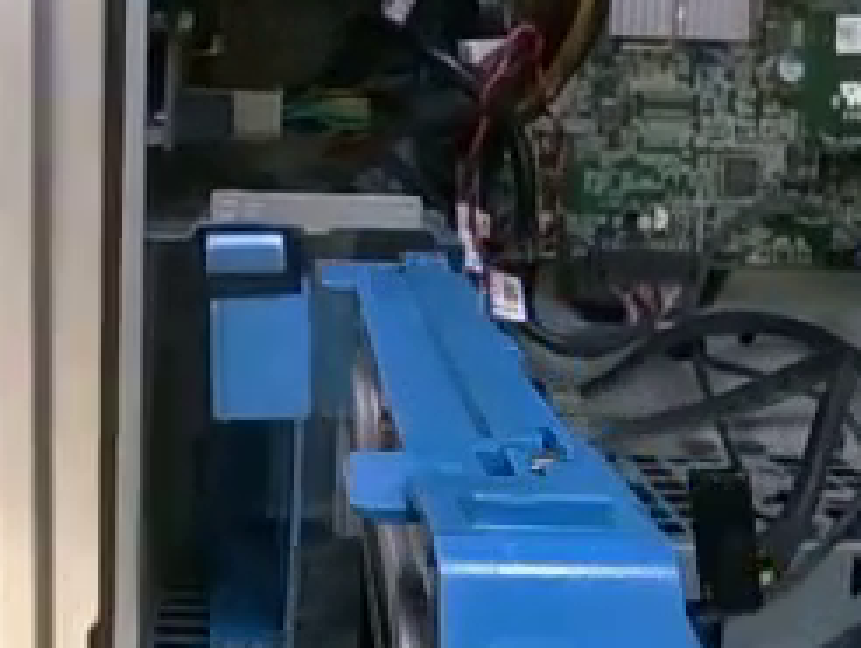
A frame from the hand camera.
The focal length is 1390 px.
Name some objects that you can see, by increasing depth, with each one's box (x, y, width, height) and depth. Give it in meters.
black cable: [490, 112, 52, 151]; 0.393 m
black cable: [514, 315, 140, 46]; 0.450 m
black cable: [595, 350, 241, 95]; 0.458 m

